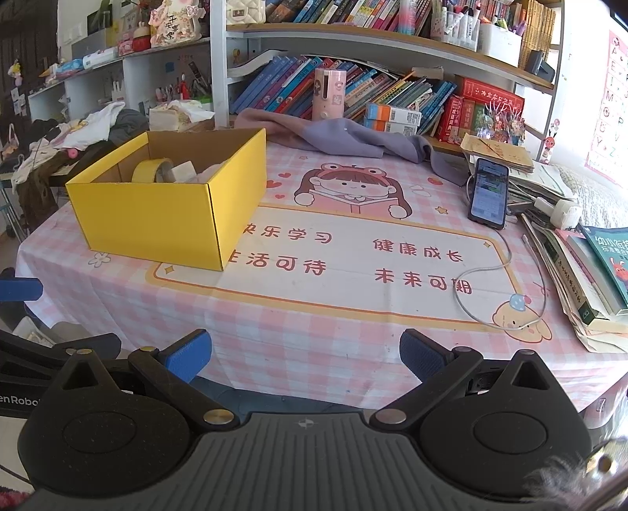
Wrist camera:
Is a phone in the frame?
Yes.
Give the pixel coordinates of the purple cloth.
column 345, row 138
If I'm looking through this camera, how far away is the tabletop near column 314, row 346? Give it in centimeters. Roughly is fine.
Around 30 centimeters.
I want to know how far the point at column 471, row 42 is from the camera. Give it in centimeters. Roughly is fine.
Around 48 centimeters.
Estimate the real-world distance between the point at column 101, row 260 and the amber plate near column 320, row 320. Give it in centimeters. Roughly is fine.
Not found.
